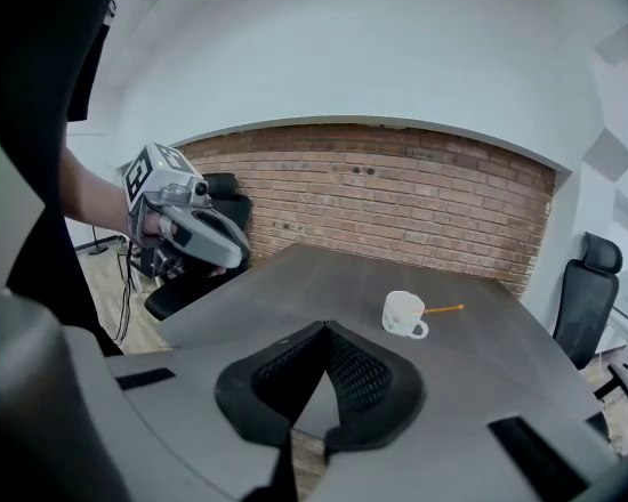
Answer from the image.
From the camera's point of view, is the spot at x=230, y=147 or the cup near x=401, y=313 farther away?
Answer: The spot at x=230, y=147.
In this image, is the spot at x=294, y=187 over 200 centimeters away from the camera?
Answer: No.
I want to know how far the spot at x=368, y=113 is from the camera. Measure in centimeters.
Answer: ~56.8 centimeters.
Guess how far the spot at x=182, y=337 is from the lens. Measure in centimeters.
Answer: ~34.9 centimeters.
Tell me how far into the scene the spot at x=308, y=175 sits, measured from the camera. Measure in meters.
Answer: ~0.890 meters.
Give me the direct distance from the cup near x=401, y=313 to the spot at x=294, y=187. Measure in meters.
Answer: ~0.836 meters.
